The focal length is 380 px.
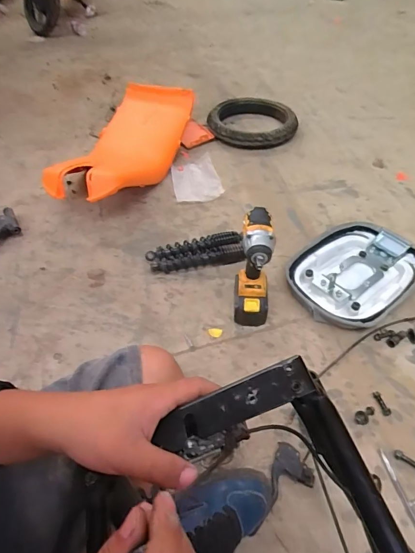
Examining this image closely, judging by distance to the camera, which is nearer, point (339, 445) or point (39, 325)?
point (339, 445)

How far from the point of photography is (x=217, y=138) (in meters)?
1.49

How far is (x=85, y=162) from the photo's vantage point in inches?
45.52

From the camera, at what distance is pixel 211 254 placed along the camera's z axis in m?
1.02

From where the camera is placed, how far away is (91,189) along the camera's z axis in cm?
105.6

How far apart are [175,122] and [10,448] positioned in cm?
126.9

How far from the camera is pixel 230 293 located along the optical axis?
38.81 inches

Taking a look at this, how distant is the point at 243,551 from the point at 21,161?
4.435ft

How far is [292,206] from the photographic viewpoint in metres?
1.20

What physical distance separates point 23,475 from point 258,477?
34.8 centimetres

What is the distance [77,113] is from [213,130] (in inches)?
25.49

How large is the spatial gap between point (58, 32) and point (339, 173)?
1962mm

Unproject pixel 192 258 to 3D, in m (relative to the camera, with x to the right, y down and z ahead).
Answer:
(-0.040, -0.050, 1.021)

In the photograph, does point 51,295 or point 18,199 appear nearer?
point 51,295

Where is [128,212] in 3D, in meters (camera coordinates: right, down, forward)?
(-0.251, -0.206, 1.207)

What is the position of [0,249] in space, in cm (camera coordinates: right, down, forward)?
(-58.0, -7.8, 107.2)

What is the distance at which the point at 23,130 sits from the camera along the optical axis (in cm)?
151.5

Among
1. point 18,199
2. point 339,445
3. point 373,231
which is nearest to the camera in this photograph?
point 339,445

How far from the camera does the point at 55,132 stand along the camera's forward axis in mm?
1539

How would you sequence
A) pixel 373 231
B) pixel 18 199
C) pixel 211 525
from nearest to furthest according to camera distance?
1. pixel 211 525
2. pixel 373 231
3. pixel 18 199

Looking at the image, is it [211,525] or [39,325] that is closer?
[211,525]

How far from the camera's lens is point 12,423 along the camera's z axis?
324 millimetres

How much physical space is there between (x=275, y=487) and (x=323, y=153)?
3.948ft
